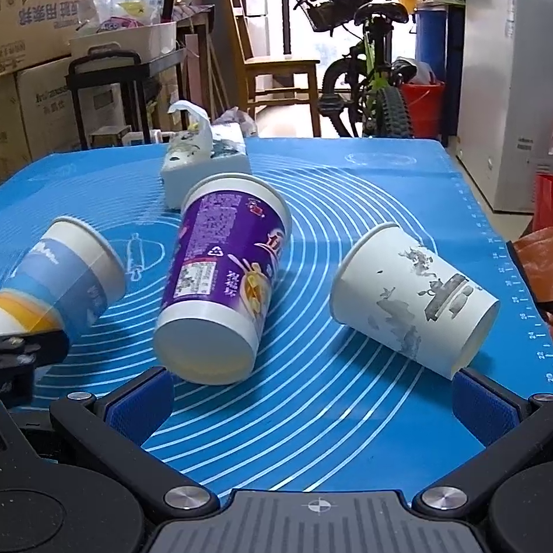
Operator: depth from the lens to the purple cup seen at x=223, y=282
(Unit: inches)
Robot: Around 8.6in.
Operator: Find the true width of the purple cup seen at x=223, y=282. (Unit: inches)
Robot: Around 2.3in.
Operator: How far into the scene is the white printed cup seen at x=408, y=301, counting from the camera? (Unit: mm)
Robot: Around 217mm.
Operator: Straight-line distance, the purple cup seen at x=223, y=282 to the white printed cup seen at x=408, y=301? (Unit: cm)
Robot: Around 9.4cm.
